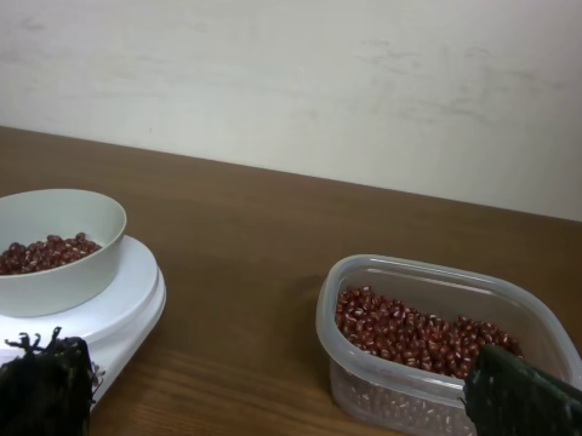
(1) Depth-wise, how much farther is the surface at column 489, row 310 than the surface at column 557, row 331? Give it in cm. Digits only.
Solution: 4.2
(2) Depth-wise, how much farther is the surface at column 354, row 121 than the surface at column 302, row 407? Give it in cm. Digits only.
Solution: 30.6
(3) distance camera the surface at column 11, row 233
Give it in cm. Digits only.
Solution: 31.6
(4) The surface at column 489, row 310 and the surface at column 354, row 121: distance? Give it in cm. Digits only.
Solution: 35.6
(5) Work out how far the surface at column 404, row 330 is from the camera's viewpoint. Give it in cm. Digits only.
Solution: 27.6
(6) From this vantage point, how far off is the surface at column 135, row 331? Give it in cm. Digits only.
Solution: 29.0
(7) how far away is the surface at column 11, row 233 from the surface at column 302, row 407
Give it in cm. Digits only.
Solution: 26.9
